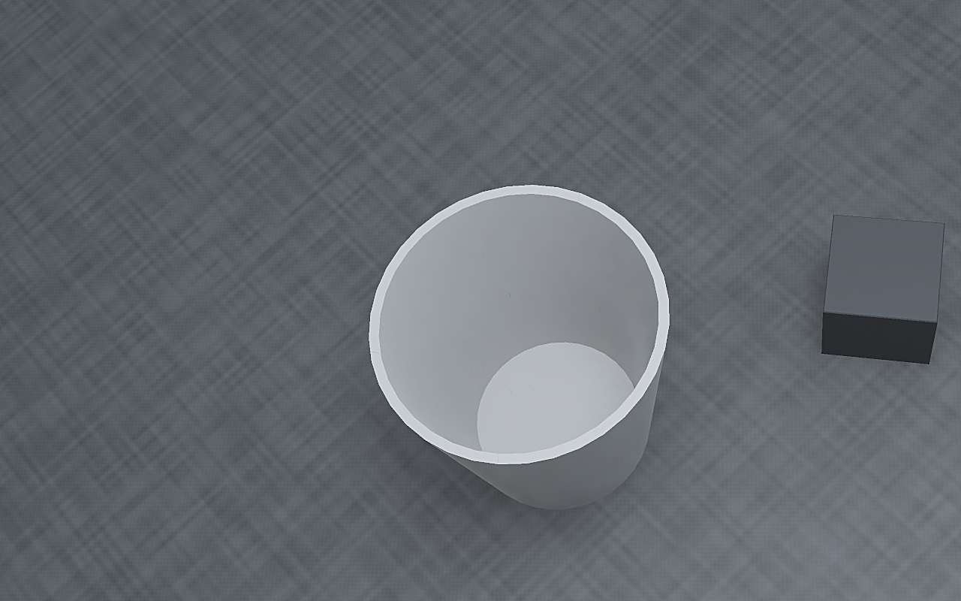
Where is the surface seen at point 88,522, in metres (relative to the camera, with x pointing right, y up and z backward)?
(-0.137, -0.078, -0.529)

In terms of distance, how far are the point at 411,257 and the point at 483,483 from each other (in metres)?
0.095

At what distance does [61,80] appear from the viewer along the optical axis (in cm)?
61.3

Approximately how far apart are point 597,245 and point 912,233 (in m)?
0.103

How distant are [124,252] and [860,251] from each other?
27.2 cm

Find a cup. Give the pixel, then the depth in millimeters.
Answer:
(525, 341), 516 millimeters

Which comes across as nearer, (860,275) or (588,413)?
(860,275)

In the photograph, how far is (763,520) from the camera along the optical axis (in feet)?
1.589

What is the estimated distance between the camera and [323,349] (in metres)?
0.540

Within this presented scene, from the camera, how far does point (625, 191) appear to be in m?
0.543

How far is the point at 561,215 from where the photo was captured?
1.496 feet

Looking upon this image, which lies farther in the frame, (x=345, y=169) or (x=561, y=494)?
(x=345, y=169)

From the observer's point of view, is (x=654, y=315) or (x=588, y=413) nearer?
(x=654, y=315)

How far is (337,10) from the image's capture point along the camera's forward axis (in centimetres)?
60.2

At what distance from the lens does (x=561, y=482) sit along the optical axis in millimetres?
451

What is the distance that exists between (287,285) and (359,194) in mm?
44

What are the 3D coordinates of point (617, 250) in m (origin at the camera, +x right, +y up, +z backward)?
(0.041, 0.015, -0.452)

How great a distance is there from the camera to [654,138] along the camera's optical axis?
55.0cm
